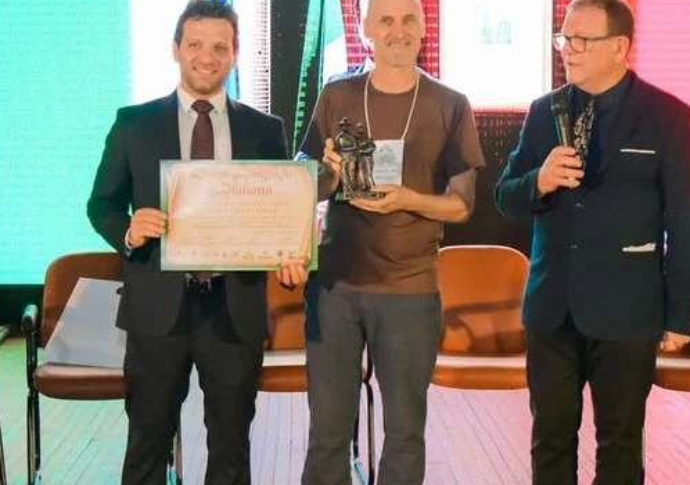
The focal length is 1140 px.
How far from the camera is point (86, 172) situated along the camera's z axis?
296 inches

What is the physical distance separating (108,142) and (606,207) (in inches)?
56.7

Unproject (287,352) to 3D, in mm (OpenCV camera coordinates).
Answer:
(-238, 456, 4730)

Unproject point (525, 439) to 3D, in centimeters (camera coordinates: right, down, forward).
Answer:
(84, 92, 532)

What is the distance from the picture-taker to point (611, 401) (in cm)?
329

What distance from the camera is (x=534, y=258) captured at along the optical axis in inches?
135

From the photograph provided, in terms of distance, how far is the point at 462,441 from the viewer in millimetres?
5299

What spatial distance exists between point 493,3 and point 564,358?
452 cm

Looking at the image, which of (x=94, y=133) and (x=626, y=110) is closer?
(x=626, y=110)

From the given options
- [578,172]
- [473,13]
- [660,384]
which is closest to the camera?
[578,172]

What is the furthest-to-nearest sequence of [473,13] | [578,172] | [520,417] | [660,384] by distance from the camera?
1. [473,13]
2. [520,417]
3. [660,384]
4. [578,172]

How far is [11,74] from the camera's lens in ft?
24.5

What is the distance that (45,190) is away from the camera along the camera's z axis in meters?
7.52

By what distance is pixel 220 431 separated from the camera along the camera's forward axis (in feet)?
11.0

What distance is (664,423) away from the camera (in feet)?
18.6

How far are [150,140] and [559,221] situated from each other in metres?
1.20

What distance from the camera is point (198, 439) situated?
5299 millimetres

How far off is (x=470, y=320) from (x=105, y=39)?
375cm

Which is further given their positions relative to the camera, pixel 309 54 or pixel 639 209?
pixel 309 54

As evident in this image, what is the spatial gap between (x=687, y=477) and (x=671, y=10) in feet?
12.4

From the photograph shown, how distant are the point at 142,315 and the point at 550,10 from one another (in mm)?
4927

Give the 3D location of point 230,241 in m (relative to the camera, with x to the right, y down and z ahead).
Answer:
(-0.32, 0.00, 3.16)

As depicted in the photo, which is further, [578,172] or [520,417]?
[520,417]
